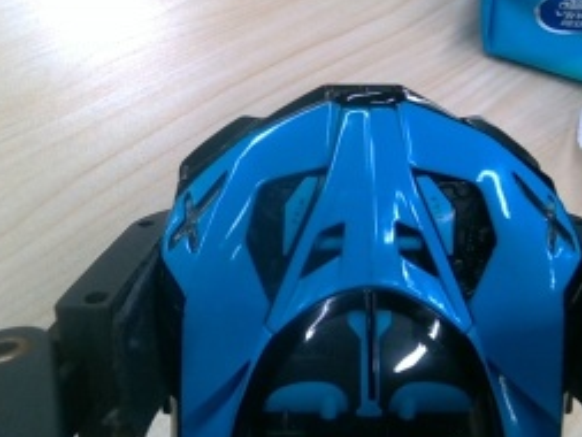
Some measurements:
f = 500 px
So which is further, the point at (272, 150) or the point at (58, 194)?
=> the point at (58, 194)
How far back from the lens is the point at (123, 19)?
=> roughly 0.239 metres
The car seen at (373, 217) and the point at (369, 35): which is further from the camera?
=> the point at (369, 35)
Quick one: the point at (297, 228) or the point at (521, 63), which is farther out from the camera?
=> the point at (521, 63)
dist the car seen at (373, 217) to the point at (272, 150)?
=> roughly 0.018 metres
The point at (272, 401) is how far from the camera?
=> roughly 0.071 metres
